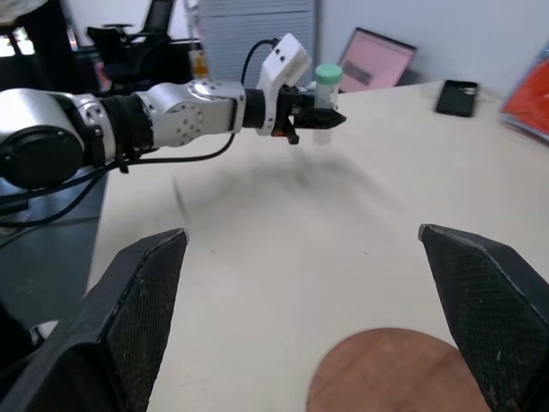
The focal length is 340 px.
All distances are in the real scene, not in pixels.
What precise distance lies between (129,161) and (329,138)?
0.339m

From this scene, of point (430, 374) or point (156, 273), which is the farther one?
point (430, 374)

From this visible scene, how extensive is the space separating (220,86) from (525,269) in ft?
1.249

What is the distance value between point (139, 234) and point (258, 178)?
6.95 inches

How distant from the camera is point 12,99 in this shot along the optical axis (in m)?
0.281

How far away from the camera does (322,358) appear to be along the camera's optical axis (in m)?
0.254

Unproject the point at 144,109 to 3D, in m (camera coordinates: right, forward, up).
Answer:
(-0.135, 0.351, 0.101)

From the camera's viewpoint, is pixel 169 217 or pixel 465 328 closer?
pixel 465 328

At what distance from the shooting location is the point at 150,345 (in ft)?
0.237

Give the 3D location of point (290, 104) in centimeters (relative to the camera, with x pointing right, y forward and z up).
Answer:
(2.1, 44.3, 13.2)

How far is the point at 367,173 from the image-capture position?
491mm

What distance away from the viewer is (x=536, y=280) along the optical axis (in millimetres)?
66

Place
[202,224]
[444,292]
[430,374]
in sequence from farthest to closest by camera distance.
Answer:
[202,224]
[430,374]
[444,292]

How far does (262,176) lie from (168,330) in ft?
1.326

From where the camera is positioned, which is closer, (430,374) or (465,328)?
(465,328)

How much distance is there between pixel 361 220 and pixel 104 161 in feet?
0.954

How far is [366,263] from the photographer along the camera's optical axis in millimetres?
347

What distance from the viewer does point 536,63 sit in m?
0.616

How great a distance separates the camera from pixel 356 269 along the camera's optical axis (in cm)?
34.0

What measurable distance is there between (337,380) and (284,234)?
174mm

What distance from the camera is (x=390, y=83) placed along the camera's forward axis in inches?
39.14

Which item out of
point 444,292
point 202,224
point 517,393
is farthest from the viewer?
point 202,224

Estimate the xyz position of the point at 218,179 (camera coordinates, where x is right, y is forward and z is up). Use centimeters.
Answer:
(-7.8, 47.6, 3.7)
